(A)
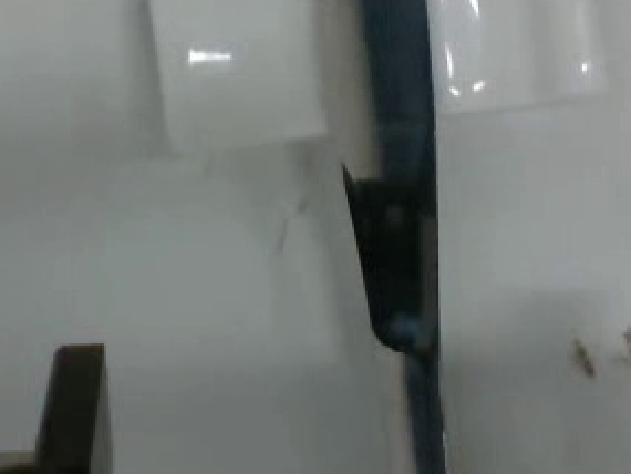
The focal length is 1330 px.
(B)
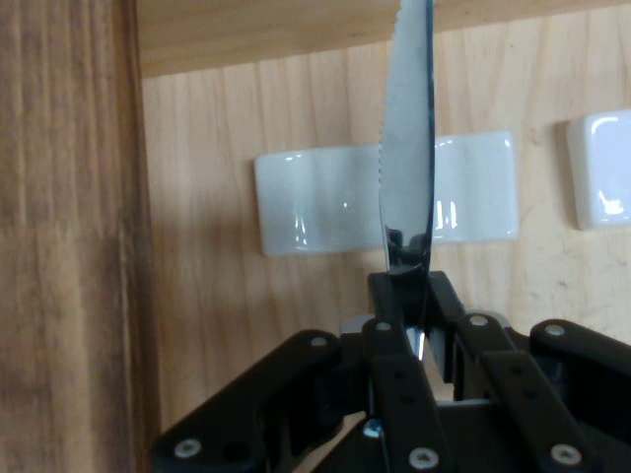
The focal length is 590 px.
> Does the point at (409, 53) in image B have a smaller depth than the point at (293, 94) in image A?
yes
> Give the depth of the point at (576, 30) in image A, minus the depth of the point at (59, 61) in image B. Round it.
2 in
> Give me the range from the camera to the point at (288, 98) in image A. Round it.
9 in
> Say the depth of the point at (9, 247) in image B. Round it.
6 in
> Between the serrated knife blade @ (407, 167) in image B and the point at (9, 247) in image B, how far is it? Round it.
4 in
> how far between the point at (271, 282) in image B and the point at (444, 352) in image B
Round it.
4 in
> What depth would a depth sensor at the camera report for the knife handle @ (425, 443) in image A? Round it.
10 in
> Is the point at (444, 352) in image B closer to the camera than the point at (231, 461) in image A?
yes
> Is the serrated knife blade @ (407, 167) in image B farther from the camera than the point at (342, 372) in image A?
no
